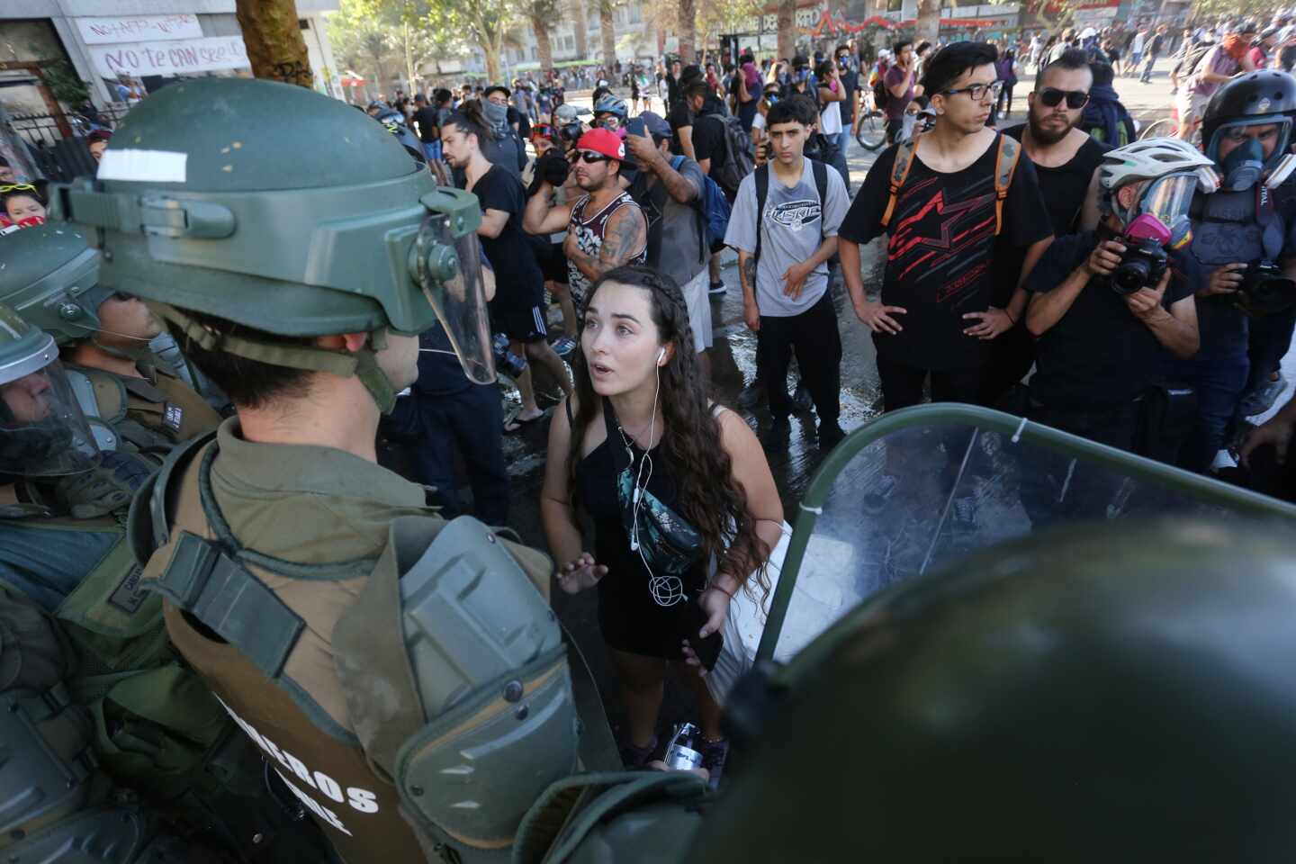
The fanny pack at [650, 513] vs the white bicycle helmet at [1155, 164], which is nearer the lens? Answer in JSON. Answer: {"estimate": "fanny pack"}
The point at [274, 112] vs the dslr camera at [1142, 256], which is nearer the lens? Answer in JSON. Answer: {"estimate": "point at [274, 112]"}
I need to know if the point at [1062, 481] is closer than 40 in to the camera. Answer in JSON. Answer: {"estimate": true}
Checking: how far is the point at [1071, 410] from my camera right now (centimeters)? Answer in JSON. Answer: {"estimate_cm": 156.0}
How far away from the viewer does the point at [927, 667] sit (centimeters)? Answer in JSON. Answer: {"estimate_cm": 44.4}
